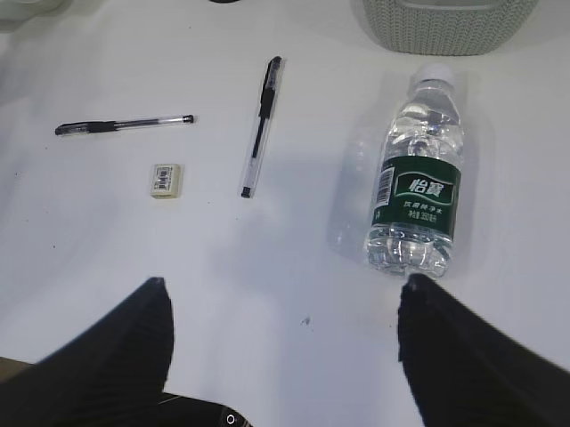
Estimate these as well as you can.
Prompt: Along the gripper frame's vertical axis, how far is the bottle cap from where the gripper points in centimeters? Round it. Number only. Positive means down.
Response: -2

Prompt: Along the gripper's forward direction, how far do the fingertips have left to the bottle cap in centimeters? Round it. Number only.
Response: 27

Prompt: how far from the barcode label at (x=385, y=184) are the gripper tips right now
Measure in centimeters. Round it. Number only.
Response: 23

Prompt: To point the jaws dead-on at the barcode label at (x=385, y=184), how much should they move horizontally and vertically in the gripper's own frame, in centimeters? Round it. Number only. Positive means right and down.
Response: (8, 6)

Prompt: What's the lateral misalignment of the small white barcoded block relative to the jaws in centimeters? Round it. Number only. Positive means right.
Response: -10

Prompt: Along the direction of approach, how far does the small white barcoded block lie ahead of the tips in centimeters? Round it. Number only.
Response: 28

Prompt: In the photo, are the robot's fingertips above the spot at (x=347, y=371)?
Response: yes

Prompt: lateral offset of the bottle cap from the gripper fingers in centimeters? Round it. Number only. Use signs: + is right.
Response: 13

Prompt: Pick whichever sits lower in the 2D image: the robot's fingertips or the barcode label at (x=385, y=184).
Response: the robot's fingertips

